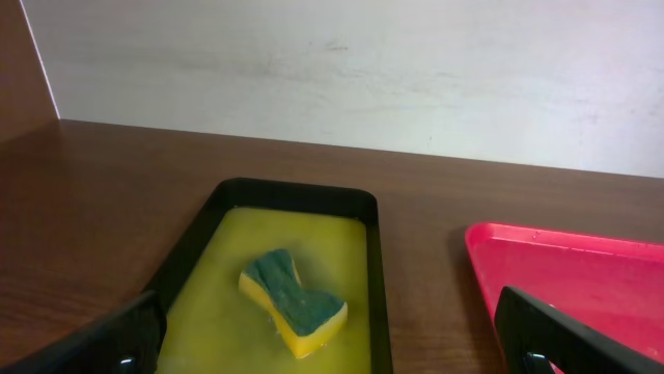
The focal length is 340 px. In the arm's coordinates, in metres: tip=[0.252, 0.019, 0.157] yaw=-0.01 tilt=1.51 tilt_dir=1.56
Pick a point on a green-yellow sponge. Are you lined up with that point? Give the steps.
Green-yellow sponge: pixel (309, 312)
Where the gripper would land if lowered straight down: below the image
Offset right in the image ≈ -0.006 m
Offset up in the image ≈ 0.114 m
Image right, in the arm's axes = (cos(yaw), sin(yaw)) = (cos(-0.01), sin(-0.01)) = (1.000, -0.010)
Image up, in the arm's axes = (-sin(yaw), cos(yaw)) = (0.010, 1.000)
Move = offset right × image right + offset up × image up = -0.006 × (1.000, -0.010) + 0.114 × (0.010, 1.000) = (-0.005, 0.114) m
Goal = tip + move = (0.252, 0.019) + (-0.005, 0.114) = (0.247, 0.133) m
Length of the move = √((-0.005)² + 0.114²) = 0.114 m
Lined up (within 0.02 m)? 0.114 ≥ 0.02, so no
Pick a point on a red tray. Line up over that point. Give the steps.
Red tray: pixel (591, 274)
Where the gripper would land if lowered straight down: below the image
Offset right in the image ≈ 0.301 m
Offset up in the image ≈ 0.208 m
Image right, in the arm's axes = (cos(yaw), sin(yaw)) = (cos(-0.01), sin(-0.01)) = (1.000, -0.010)
Image up, in the arm's axes = (-sin(yaw), cos(yaw)) = (0.010, 1.000)
Move = offset right × image right + offset up × image up = 0.301 × (1.000, -0.010) + 0.208 × (0.010, 1.000) = (0.303, 0.205) m
Goal = tip + move = (0.252, 0.019) + (0.303, 0.205) = (0.555, 0.224) m
Length of the move = √(0.303² + 0.205²) = 0.366 m
Lined up to begin with (within 0.02 m)? 0.366 ≥ 0.02, so no
